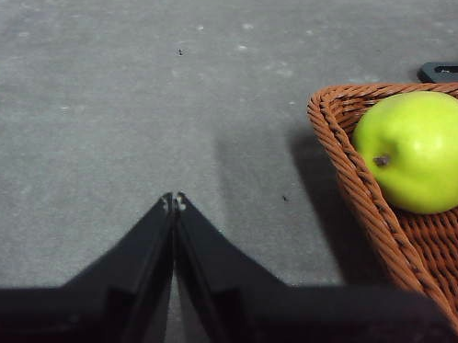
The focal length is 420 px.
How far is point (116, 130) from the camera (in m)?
0.37
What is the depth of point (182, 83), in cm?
44.4
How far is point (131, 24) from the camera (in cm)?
58.9
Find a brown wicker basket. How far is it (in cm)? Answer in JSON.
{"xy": [418, 262], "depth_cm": 17.6}
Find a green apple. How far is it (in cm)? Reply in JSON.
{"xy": [406, 138], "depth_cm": 23.1}
